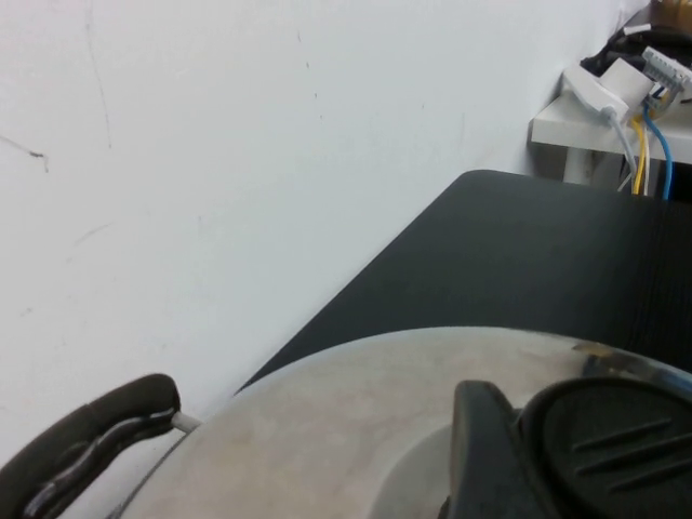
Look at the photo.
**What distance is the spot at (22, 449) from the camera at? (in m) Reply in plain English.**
The camera sees the spot at (22, 449) at a depth of 0.286 metres.

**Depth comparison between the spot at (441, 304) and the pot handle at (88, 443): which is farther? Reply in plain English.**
Comparing how far the spot at (441, 304) and the pot handle at (88, 443) are from the camera, the farther is the spot at (441, 304).

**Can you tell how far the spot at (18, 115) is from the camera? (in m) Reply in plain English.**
The camera sees the spot at (18, 115) at a depth of 0.251 metres.

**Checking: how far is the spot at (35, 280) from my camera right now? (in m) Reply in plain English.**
The spot at (35, 280) has a depth from the camera of 0.274 metres.

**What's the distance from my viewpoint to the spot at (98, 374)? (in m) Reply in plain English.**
The distance between the lens and the spot at (98, 374) is 0.317 metres.

